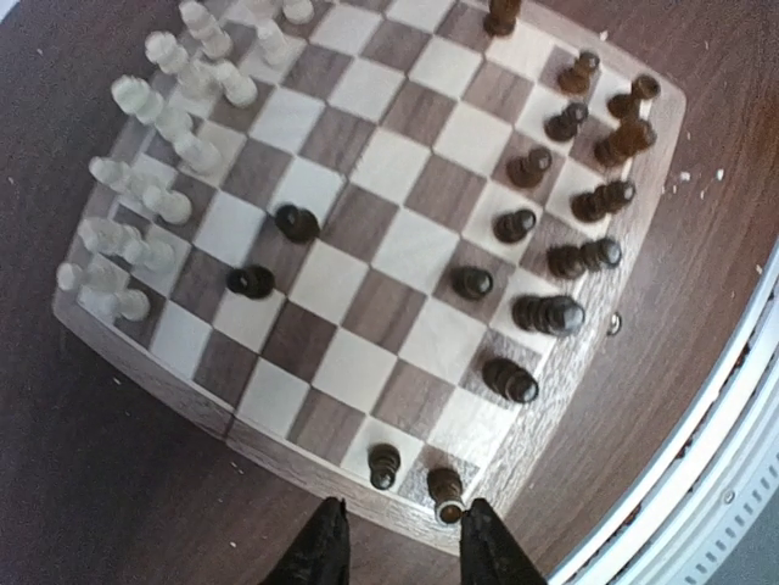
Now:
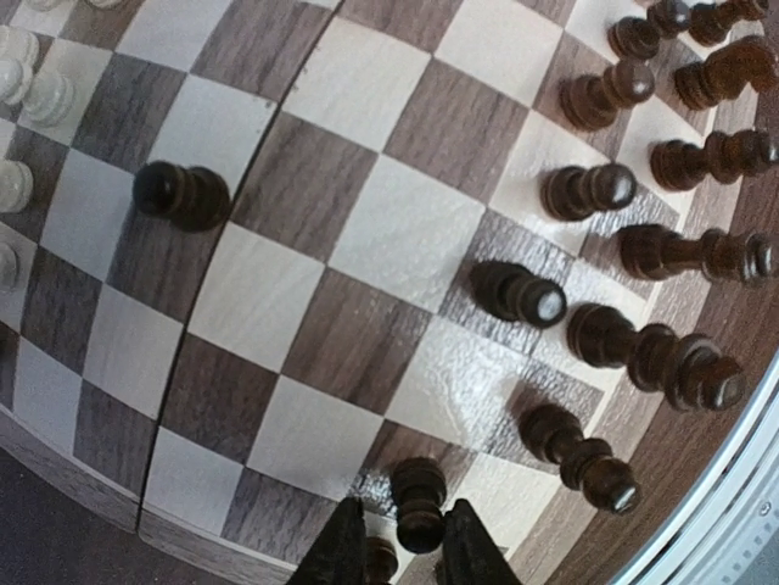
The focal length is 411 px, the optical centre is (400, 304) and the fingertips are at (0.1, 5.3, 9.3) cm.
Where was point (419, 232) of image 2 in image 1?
[422, 249]
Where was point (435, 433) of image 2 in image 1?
[429, 369]
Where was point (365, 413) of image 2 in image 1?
[387, 353]
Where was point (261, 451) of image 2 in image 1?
[321, 375]
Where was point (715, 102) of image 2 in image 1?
[620, 160]
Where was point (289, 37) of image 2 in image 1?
[351, 137]
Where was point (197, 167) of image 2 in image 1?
[303, 209]
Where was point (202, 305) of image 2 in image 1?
[298, 284]
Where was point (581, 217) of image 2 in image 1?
[514, 240]
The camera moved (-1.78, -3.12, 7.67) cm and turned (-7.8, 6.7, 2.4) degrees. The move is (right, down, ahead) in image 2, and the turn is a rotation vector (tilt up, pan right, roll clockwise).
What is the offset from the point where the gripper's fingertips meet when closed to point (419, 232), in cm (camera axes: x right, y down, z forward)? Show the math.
Same point in image 1: (422, 249)
Lens distortion: small
With the camera's turn undone = (422, 249) rotated by (7.8, -6.7, -2.4) degrees = (370, 191)
Shift in x = 370 - 419 = -49 px
Pixels from centre = 370 - 400 = -30 px
Depth = (focal length * move right - pixels from centre * move ahead) / shift = (411 * (-1.78) - (-30) * 7.67) / (-49) = (-731.58 - (-230.1)) / (-49) = -501.48 / (-49) = 10.2 cm
Right of the camera = (x - centre x) * depth / focal length = (419 - 400) * 10.2 / 411 = 0.5 cm
Down from the camera = (y - centre y) * depth / focal length = (232 - 304) * 10.2 / 411 = -1.8 cm
Offset = (right, down, depth) - fingertips = (0.5, -1.8, 10.2) - (0.1, 5.3, 9.3) = (0.4, -7.1, 0.9) cm
If I closed now, would that point be between the fingertips? no
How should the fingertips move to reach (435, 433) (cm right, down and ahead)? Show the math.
Same point in image 1: (429, 369)
Lens distortion: small
With the camera's turn undone = (429, 369) rotated by (7.8, -6.7, -2.4) degrees = (382, 312)
Shift in y = 312 - 433 = -121 px
Pixels from centre = 312 - 304 = 8 px
Depth = (focal length * move down - pixels from centre * move ahead) / shift = (411 * (-3.12) - 8 * 7.67) / (-121) = (-1282.32 - 61.36) / (-121) = -1343.68 / (-121) = 11.1 cm
Right of the camera = (x - centre x) * depth / focal length = (435 - 400) * 11.1 / 411 = 0.9 cm
Down from the camera = (y - centre y) * depth / focal length = (433 - 304) * 11.1 / 411 = 3.5 cm
Offset = (right, down, depth) - fingertips = (0.9, 3.5, 11.1) - (0.1, 5.3, 9.3) = (0.8, -1.8, 1.8) cm
If I closed now, would that point be between the fingertips? no
